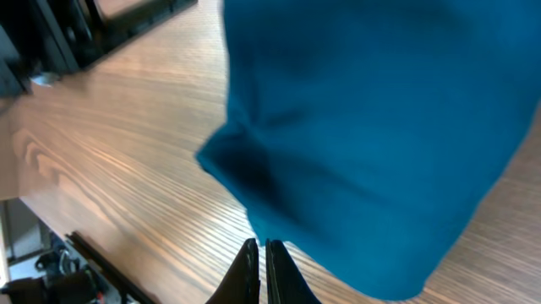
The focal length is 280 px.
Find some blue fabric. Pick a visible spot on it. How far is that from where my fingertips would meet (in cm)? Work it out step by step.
Where the fingertips would meet: at (267, 251), depth ~ 9.5 cm
Blue fabric: at (385, 87), depth ~ 18.7 cm
Forward = object depth - fingertip depth = 18.7 - 9.5 = 9.2 cm
Right of the fingertips ~ 8.1 cm
Down from the fingertips ~ -7.9 cm
Distance = sqrt(forward**2 + right**2 + down**2) = sqrt(9.2**2 + 8.1**2 + (-7.9)**2) = 14.6 cm
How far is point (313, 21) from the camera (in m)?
0.212
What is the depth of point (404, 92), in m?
0.181
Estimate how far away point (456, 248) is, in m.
0.189
